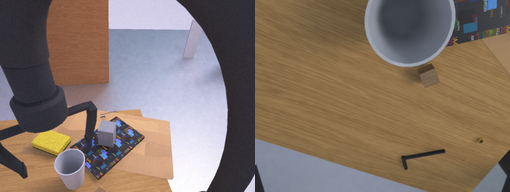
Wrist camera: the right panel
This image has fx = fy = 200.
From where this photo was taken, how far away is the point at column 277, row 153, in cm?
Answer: Estimated at 132.1 cm.
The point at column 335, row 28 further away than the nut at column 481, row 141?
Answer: no
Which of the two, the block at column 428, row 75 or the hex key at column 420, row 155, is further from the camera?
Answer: The hex key is deeper.
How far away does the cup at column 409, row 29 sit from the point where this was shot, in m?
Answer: Close to 0.256 m.
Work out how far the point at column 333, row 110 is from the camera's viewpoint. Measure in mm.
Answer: 312 mm or so.
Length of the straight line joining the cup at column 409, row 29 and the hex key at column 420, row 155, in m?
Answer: ~0.212 m
